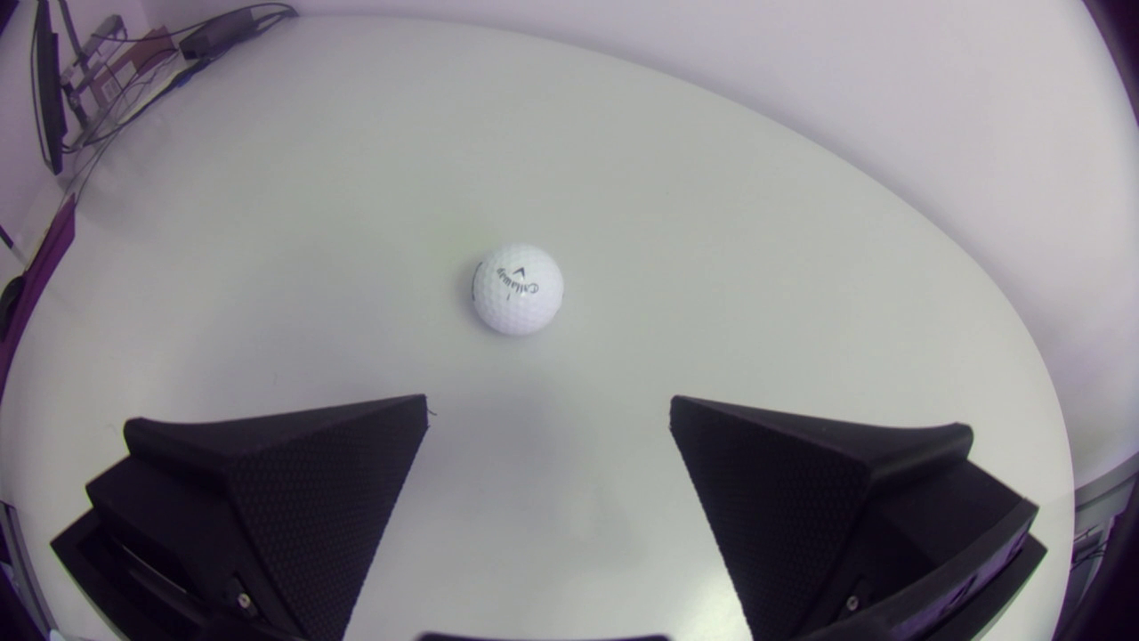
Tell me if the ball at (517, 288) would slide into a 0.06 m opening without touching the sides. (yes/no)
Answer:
Yes.
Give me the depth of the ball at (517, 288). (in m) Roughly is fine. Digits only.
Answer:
0.17
